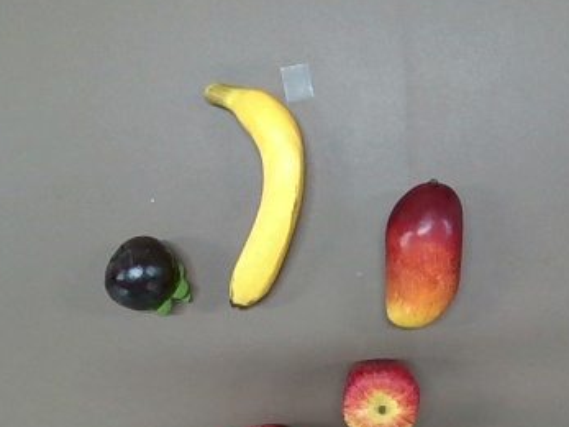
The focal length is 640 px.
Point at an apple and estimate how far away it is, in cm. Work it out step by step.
Location: (382, 394)
Opposite edges: (343, 399), (418, 399)
Apparent size = 418 − 343 = 75 px
Real size ≈ 6.1 cm
Distance from the camera = focal length × real size ÷ apparent size = 640 × 6.1 ÷ 75 = 52.1 cm
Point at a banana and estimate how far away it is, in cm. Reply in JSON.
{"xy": [269, 123], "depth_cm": 51.6}
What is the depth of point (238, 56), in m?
0.54
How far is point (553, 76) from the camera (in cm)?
53.5
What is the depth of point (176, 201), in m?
0.56
